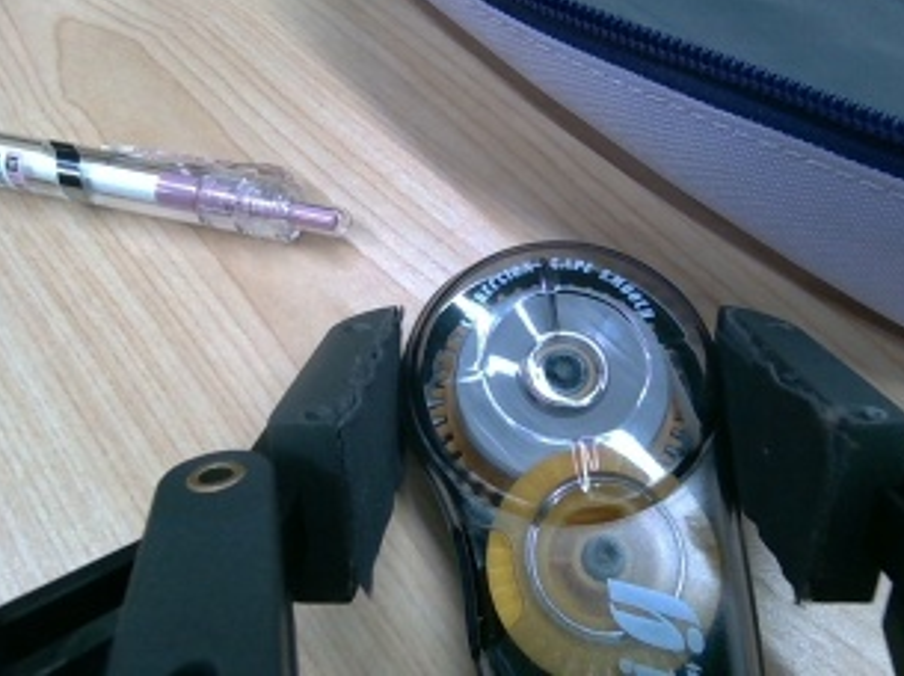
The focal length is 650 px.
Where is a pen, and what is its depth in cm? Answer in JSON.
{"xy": [238, 197], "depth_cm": 12.4}
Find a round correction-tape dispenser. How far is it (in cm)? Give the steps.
Position in the image: (555, 348)
Opposite edges: (438, 491), (716, 446)
Size in pixels = sqrt((716 - 438)**2 + (491 - 446)**2) = 282 px
Actual size ~ 3.6 cm
Depth = focal length * actual size / size in pixels = 650 * 3.6 / 282 = 8.3 cm
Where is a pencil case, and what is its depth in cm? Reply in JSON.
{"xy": [748, 99], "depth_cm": 9.1}
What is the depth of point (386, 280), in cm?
12.4
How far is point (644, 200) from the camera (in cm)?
13.4
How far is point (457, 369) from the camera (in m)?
0.09
